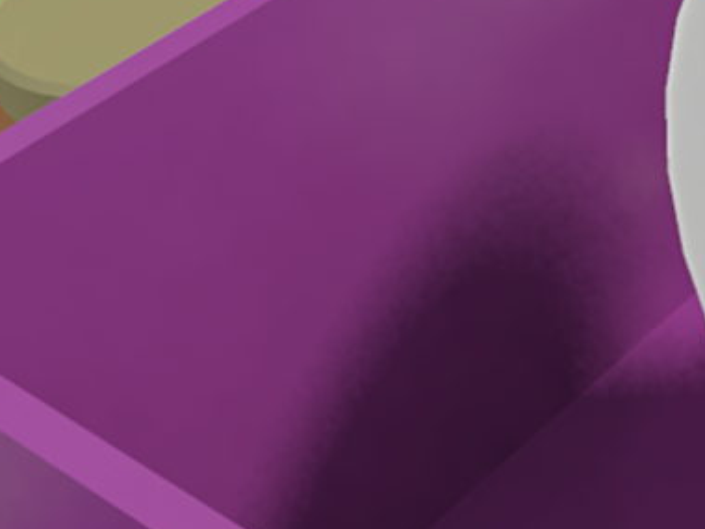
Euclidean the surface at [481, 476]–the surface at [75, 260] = 16.9 centimeters
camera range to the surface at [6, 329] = 35.3 centimeters
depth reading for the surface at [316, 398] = 42.9 centimeters
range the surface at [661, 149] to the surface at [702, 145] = 14.8 centimeters
